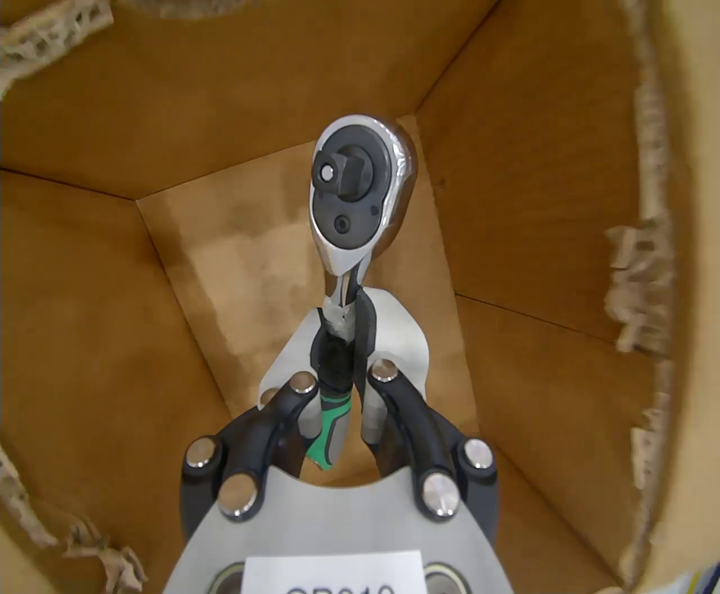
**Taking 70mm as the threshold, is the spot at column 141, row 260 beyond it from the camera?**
Yep.

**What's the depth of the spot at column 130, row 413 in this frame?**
133mm.

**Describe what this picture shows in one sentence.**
A robotic gripper holds a ratchet wrench with a green and black handle inside a cardboard box.

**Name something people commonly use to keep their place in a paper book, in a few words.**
A bookmark

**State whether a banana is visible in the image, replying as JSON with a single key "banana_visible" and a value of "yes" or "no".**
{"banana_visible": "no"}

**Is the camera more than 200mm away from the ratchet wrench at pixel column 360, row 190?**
Nope.

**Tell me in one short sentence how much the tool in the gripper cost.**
The photo can't show what the tool cost.

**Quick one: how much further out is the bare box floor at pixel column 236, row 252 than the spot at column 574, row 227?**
99mm.

